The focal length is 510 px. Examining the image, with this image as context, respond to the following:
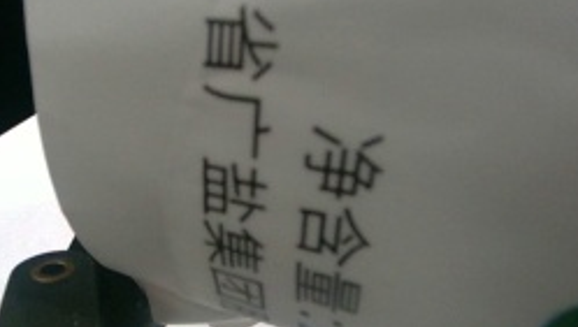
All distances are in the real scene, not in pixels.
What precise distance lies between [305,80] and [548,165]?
0.023 m

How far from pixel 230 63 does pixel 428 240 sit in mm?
27

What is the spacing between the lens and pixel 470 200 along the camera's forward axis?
0.051 meters

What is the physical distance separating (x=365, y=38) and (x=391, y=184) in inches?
0.57

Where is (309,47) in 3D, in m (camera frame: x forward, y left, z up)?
(0.050, -0.002, 0.011)

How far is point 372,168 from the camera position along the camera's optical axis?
52mm

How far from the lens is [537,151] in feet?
0.157

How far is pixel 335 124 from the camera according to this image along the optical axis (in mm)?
52

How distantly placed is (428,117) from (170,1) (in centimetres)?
2.8

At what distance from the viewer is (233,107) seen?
5.4 centimetres

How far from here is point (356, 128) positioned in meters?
0.051

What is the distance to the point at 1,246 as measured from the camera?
0.288 m

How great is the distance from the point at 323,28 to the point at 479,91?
0.015 m

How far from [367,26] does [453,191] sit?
0.018 metres

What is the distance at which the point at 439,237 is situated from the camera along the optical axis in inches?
2.10

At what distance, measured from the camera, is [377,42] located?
48 millimetres

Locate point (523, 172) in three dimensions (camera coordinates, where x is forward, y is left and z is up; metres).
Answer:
(0.049, -0.021, -0.001)

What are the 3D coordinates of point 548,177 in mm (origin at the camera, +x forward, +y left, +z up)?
(48, -23, -1)
